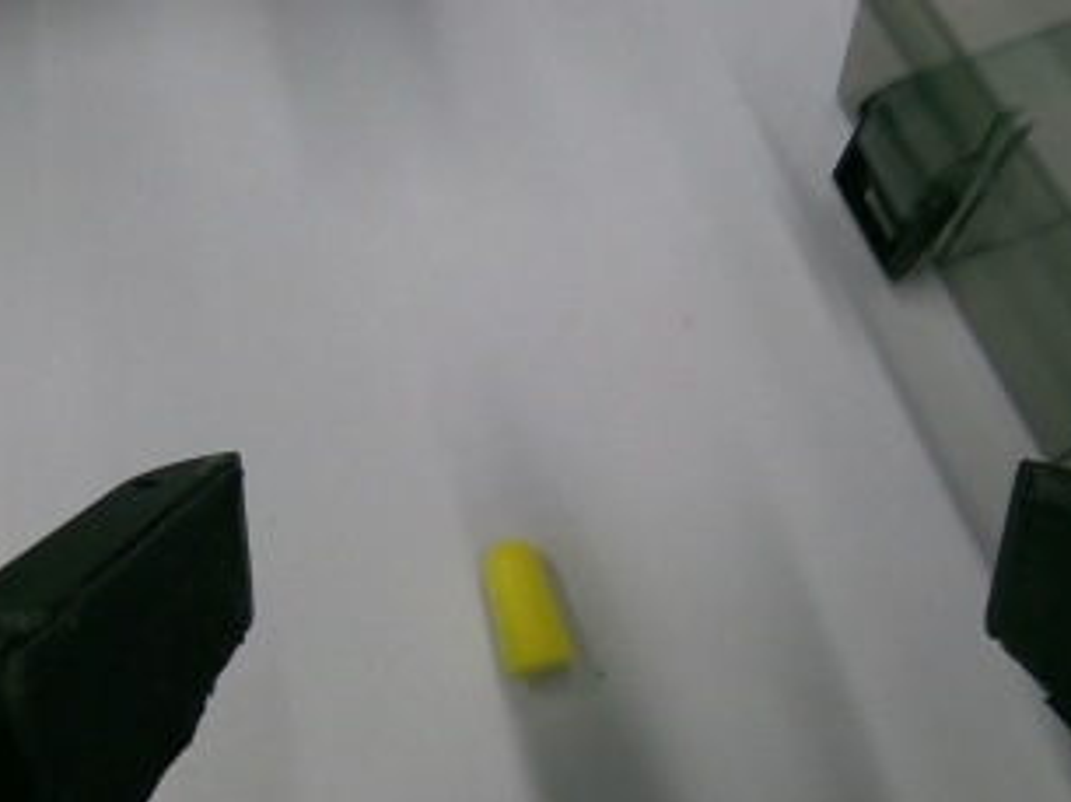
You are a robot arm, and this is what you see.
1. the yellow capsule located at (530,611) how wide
Somewhere near 1.1 centimetres.
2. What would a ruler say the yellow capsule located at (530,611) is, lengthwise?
I'd say 2.5 centimetres.
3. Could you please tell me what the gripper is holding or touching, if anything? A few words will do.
Nothing at all
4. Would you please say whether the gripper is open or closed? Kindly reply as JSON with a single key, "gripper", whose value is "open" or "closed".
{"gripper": "open"}
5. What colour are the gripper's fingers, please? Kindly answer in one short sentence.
The gripper's fingers are black.
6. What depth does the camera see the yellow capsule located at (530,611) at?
Somewhere near 13.5 centimetres.
